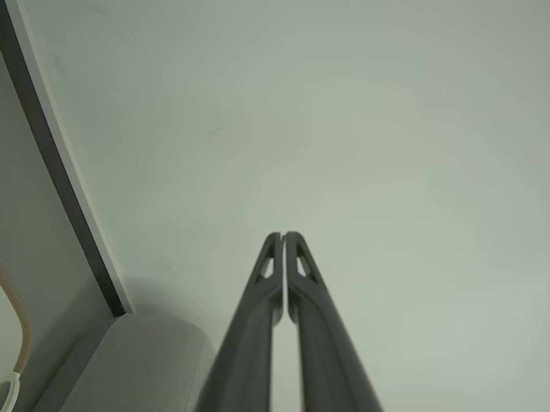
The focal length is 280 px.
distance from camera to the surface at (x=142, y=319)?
67.6 cm
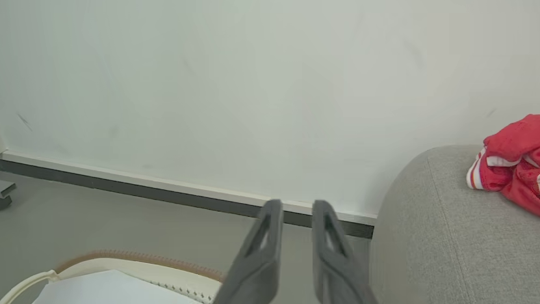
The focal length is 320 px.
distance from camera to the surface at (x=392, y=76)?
57.4 cm
